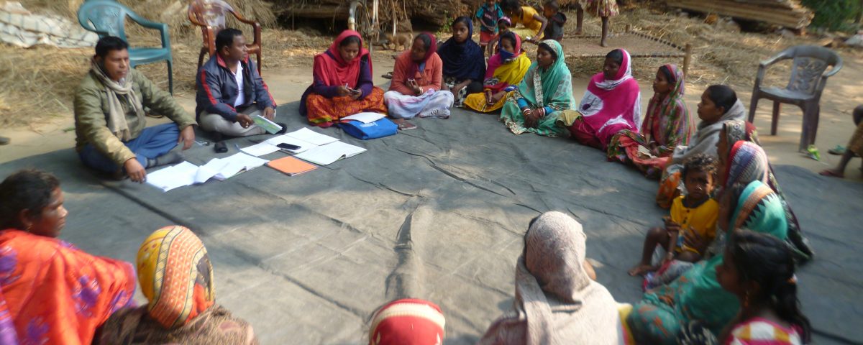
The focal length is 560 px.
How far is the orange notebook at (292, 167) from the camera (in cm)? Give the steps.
Edges: (266, 164), (317, 167)
Real span ≈ 36.9 cm
Span in the image = √((317 − 266)² + (167 − 164)²) = 51 px
Distance = focal length × real span ÷ span in the image = 560 × 36.9 ÷ 51 = 405.2 cm
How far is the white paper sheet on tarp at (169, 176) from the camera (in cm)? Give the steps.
Edges: (146, 183), (198, 166)
Real span ≈ 36.7 cm
Span in the image = √((198 − 146)² + (183 − 166)²) = 55 px
Distance = focal length × real span ÷ span in the image = 560 × 36.7 ÷ 55 = 373.7 cm
